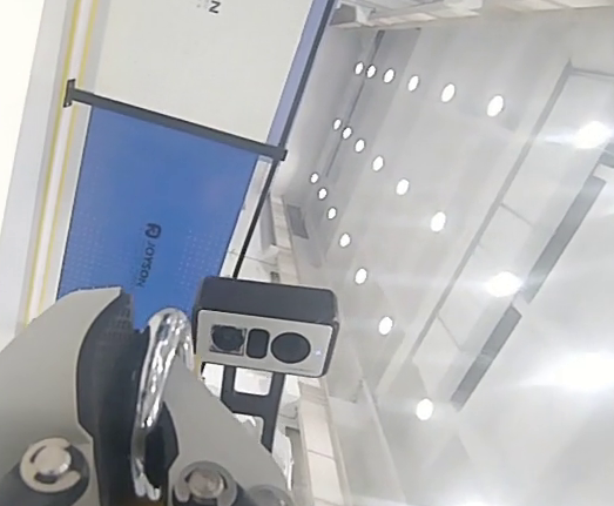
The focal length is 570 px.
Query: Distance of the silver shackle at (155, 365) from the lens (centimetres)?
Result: 10.9 centimetres
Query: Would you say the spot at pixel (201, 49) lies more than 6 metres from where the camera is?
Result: Nope
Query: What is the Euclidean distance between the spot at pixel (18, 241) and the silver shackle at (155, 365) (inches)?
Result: 119.5 inches
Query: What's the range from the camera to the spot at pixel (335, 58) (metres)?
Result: 7.436 metres
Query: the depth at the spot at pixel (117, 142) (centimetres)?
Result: 294.2 centimetres
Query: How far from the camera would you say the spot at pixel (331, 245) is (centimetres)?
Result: 741.9 centimetres
